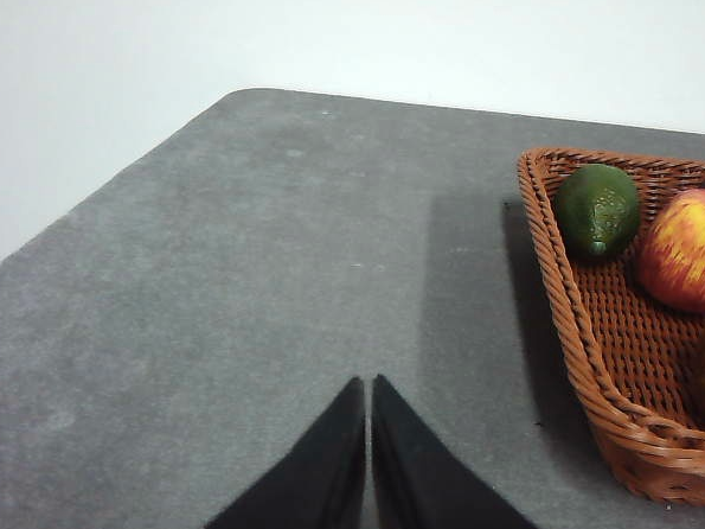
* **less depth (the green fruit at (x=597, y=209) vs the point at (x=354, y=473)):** point at (x=354, y=473)
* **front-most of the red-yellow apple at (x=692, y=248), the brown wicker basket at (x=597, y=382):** brown wicker basket
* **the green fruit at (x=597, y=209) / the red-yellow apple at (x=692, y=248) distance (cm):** 7
